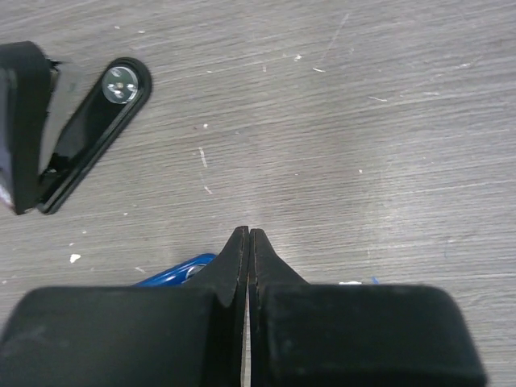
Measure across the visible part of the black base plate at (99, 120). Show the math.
True size ≈ 14.6 cm
Edge pixels: (39, 200), (142, 63)
Size in pixels = √((142 - 39)² + (200 - 63)²) = 171 px
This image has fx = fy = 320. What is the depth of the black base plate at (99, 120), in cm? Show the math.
Distance from the camera = focal length × true size / size in pixels = 320 × 14.6 / 171 = 27.3 cm
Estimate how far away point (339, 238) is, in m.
0.246
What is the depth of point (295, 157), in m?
0.244
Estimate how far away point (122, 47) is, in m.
0.255
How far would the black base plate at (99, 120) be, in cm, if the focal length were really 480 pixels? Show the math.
Distance from the camera = focal length × true size / size in pixels = 480 × 14.6 / 171 = 41.0 cm
